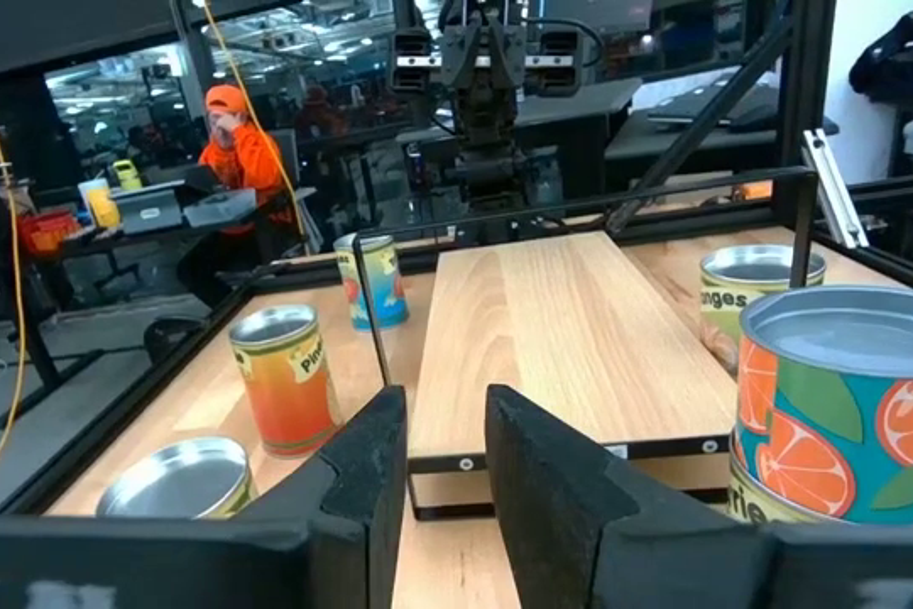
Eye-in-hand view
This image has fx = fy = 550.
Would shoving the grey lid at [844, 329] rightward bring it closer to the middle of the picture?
no
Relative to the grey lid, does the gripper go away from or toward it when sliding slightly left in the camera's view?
away from
